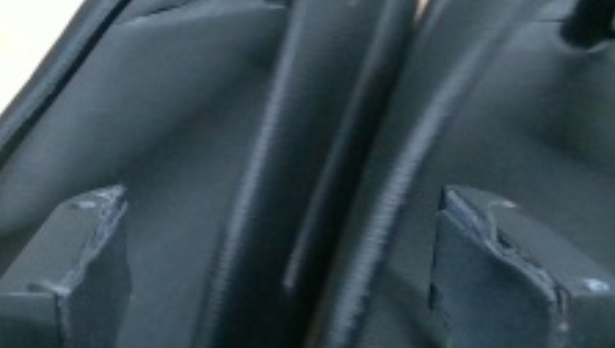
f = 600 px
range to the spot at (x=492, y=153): 6 inches
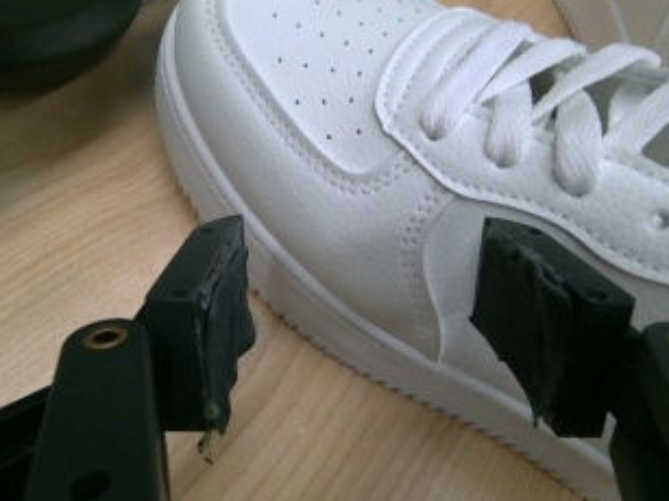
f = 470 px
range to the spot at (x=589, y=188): 4 inches
